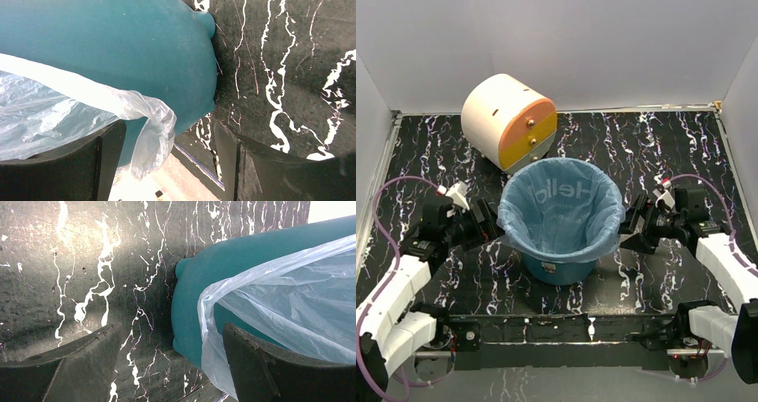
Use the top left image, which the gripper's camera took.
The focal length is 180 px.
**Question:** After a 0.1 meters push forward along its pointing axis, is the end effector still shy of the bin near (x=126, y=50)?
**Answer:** No

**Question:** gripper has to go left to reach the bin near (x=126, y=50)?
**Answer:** Yes

